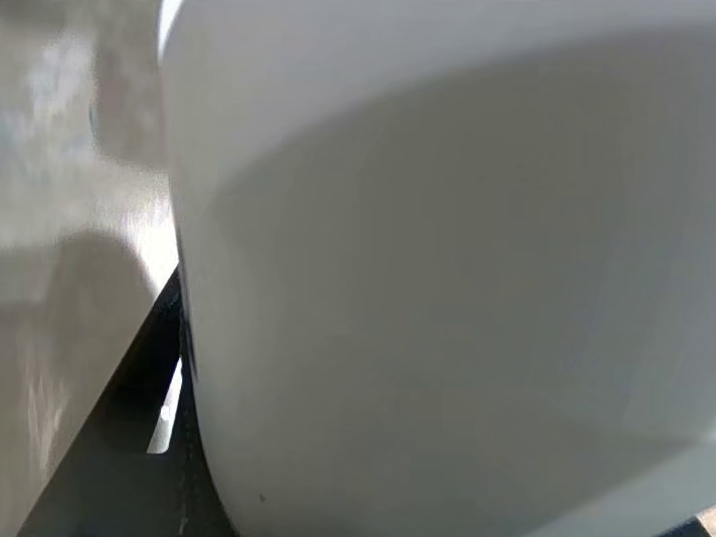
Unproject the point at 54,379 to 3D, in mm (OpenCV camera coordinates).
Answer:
(-149, 54, 298)

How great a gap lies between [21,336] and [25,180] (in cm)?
8.2

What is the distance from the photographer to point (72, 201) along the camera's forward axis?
0.322 meters

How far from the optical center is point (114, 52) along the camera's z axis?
1.134 ft

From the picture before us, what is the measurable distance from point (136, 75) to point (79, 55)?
33mm

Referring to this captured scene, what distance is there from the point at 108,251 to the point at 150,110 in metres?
0.082

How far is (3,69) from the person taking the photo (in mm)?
331

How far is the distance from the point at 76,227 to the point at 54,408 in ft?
0.304

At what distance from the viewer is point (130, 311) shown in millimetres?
313

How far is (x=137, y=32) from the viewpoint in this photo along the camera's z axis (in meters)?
0.351

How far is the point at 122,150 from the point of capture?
1.093 feet

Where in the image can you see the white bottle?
(493, 239)

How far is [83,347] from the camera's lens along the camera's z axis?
0.304m

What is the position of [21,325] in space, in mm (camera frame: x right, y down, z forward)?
(-168, 28, 302)

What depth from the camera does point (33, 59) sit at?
0.335 meters
